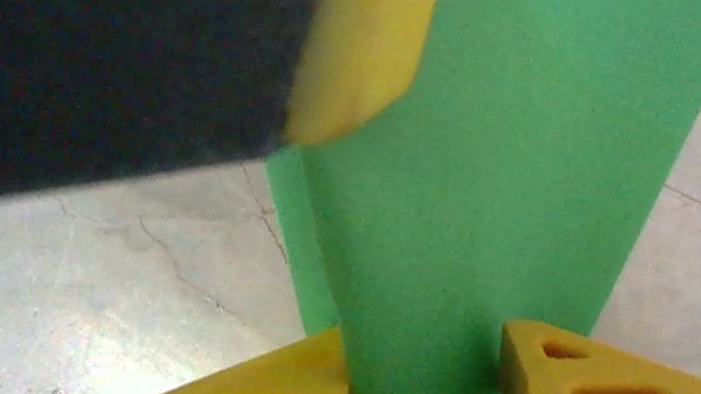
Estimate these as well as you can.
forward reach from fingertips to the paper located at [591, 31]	2.9 cm.
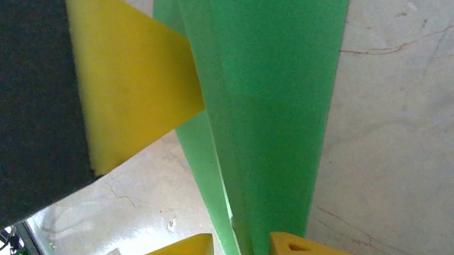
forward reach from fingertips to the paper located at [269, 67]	2.8 cm.
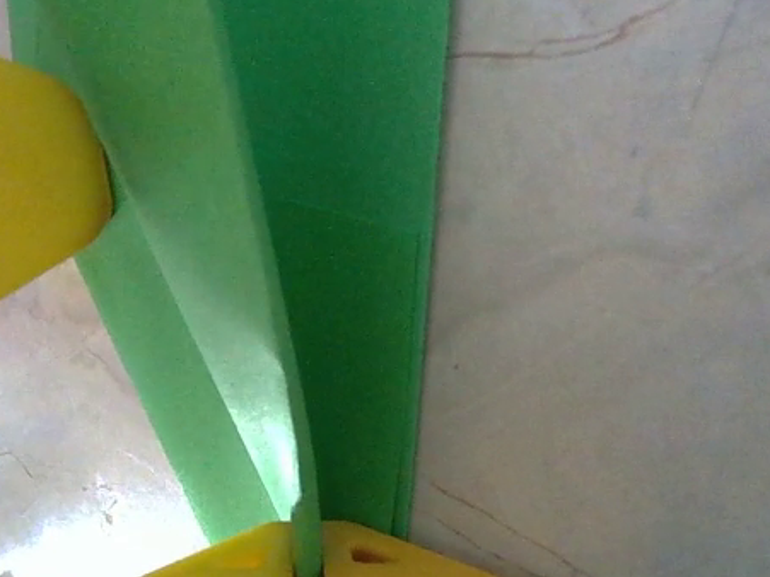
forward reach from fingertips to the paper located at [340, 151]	0.7 cm.
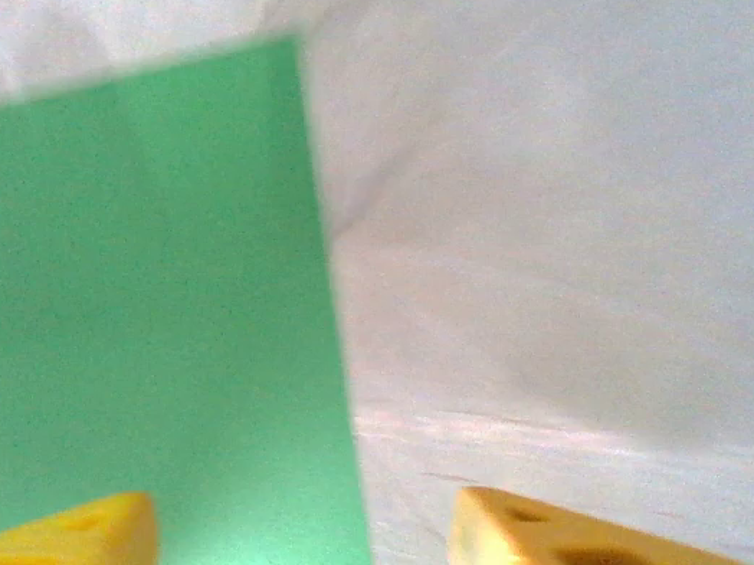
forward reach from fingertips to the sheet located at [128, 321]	6.7 cm.
